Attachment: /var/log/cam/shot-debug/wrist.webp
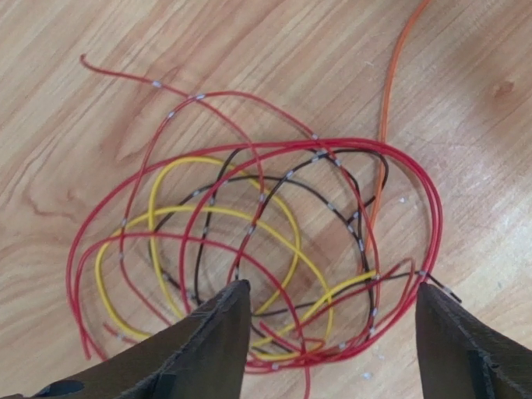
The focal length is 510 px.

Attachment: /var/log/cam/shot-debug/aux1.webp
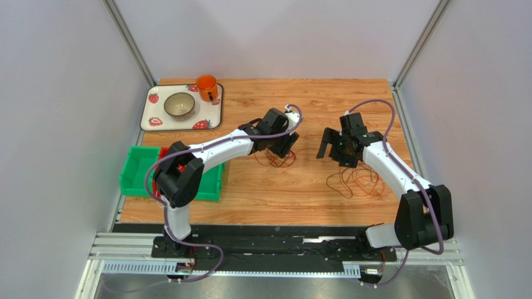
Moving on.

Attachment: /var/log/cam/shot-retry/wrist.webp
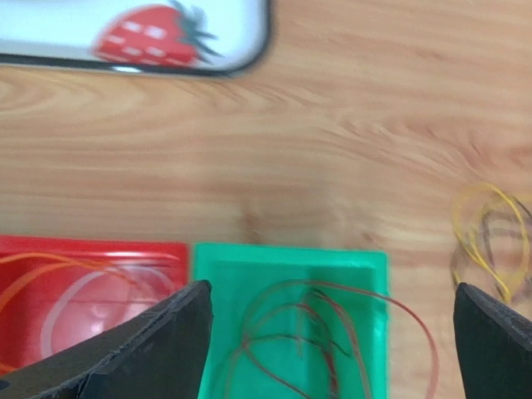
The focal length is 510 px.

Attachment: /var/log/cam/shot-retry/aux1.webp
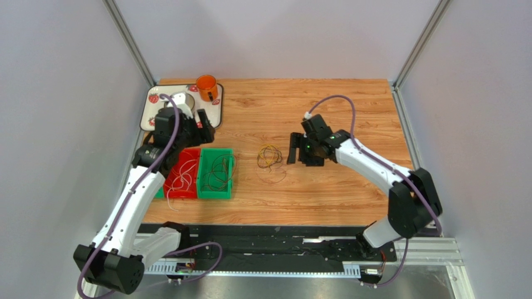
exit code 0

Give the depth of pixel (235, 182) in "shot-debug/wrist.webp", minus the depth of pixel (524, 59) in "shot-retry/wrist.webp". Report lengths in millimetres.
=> -220
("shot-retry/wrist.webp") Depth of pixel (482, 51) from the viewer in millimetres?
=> 439
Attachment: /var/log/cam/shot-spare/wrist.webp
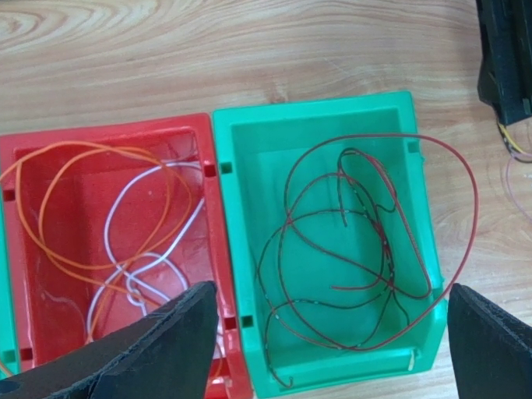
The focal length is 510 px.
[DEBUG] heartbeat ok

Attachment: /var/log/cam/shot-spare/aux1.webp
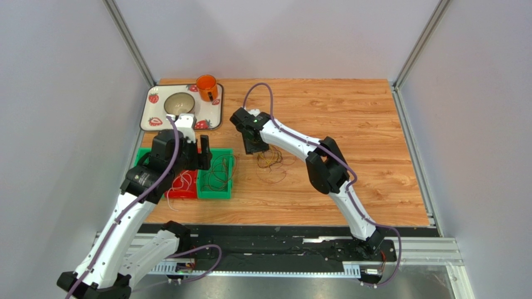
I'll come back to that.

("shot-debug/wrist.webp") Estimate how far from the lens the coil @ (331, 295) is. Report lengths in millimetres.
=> 223
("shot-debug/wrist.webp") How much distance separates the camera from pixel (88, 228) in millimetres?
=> 233
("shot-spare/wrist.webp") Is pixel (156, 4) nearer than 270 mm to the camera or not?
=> nope
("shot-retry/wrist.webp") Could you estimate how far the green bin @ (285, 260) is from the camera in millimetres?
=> 301
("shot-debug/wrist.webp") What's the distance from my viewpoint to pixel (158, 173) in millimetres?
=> 228
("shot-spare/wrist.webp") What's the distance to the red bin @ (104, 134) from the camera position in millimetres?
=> 306
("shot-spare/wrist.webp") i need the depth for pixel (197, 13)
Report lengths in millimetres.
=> 399
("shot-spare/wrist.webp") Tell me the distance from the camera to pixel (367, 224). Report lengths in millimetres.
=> 368
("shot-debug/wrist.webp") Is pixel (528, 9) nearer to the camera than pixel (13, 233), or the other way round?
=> pixel (528, 9)
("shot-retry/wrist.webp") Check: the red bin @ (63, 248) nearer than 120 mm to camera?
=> nope
